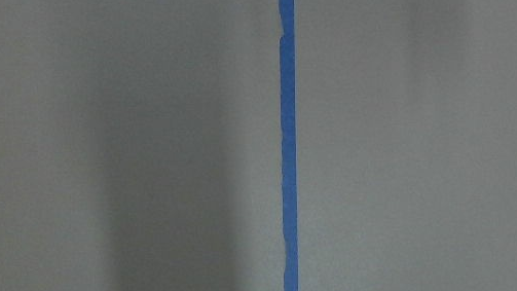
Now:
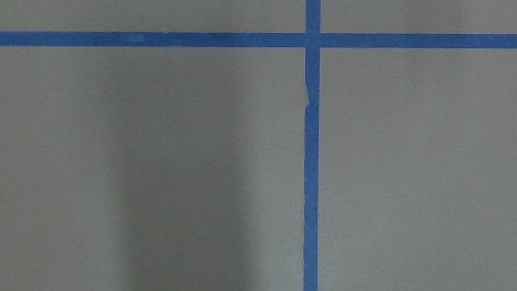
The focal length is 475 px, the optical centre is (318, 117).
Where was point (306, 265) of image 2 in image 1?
[285, 207]
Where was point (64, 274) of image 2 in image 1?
[34, 218]
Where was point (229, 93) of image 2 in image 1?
[199, 25]
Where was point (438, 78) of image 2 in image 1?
[421, 5]
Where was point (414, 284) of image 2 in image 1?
[399, 225]
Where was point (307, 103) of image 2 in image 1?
[282, 34]
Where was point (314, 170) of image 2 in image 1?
[291, 106]
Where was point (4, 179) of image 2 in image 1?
out of view
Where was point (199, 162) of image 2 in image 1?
[170, 100]
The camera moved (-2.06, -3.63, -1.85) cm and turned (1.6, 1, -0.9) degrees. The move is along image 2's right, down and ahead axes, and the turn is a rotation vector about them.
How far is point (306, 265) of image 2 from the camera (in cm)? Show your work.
Same point in image 1: (285, 207)
Lens distortion: small
Corrected for the turn = (285, 207) rotated by (-1.6, -1, 0.9) degrees = (275, 220)
Disparity in y = 220 - 265 = -45 px
Pixels from centre = 220 - 117 = 103 px
Depth = (focal length * move down - pixels from centre * move ahead) / disparity = (475 * (-3.63) - 103 * (-1.85)) / (-45) = (-1724.25 - (-190.55)) / (-45) = -1533.7 / (-45) = 34.1 cm
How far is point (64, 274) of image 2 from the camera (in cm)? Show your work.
Same point in image 1: (34, 218)
Lens distortion: small
Corrected for the turn = (34, 218) rotated by (-1.6, -1, 0.9) degrees = (19, 228)
Disparity in y = 228 - 274 = -46 px
Pixels from centre = 228 - 117 = 111 px
Depth = (focal length * move down - pixels from centre * move ahead) / disparity = (475 * (-3.63) - 111 * (-1.85)) / (-46) = (-1724.25 - (-205.35)) / (-46) = -1518.9 / (-46) = 33.0 cm
